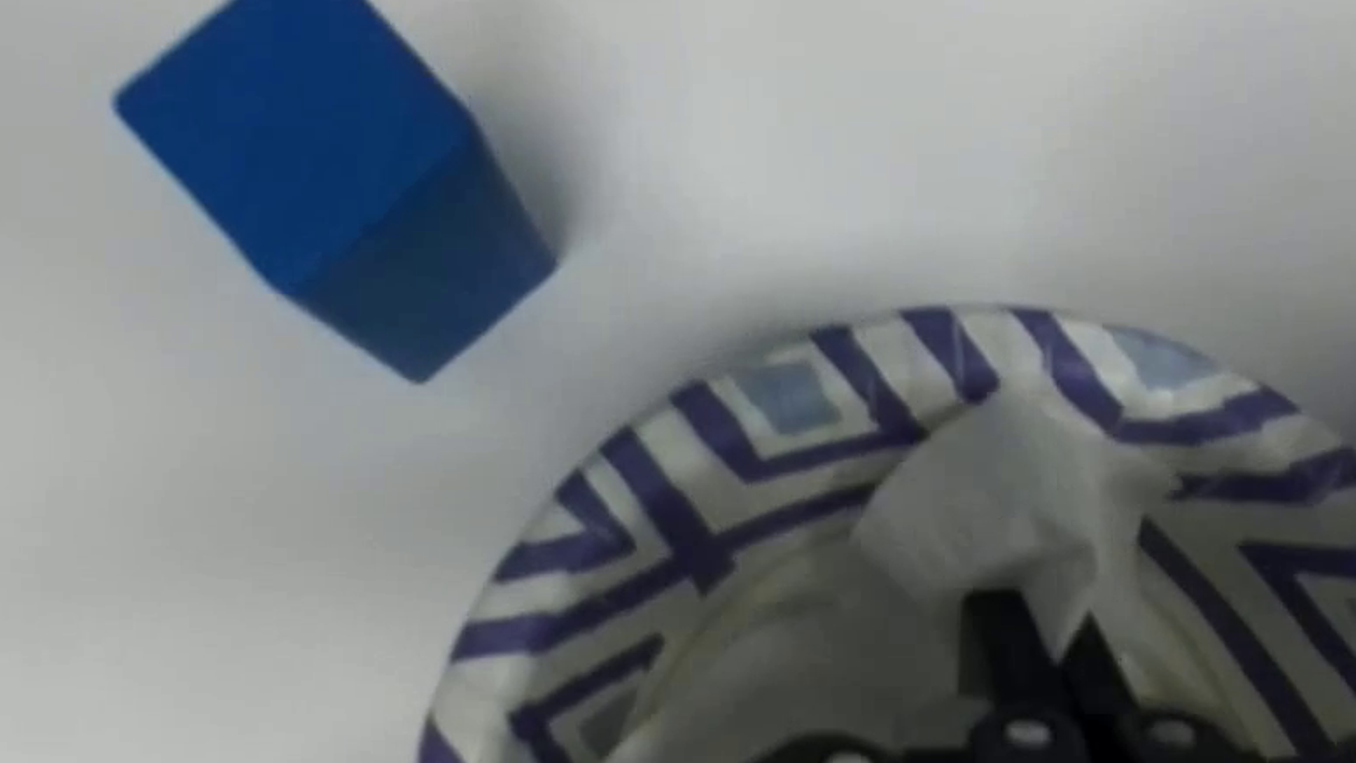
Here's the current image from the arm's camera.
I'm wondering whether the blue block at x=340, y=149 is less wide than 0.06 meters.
yep
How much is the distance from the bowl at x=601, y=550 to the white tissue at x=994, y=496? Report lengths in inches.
2.3 inches
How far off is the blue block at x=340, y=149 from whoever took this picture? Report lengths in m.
0.144 meters
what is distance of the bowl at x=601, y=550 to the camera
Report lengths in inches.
7.4 inches
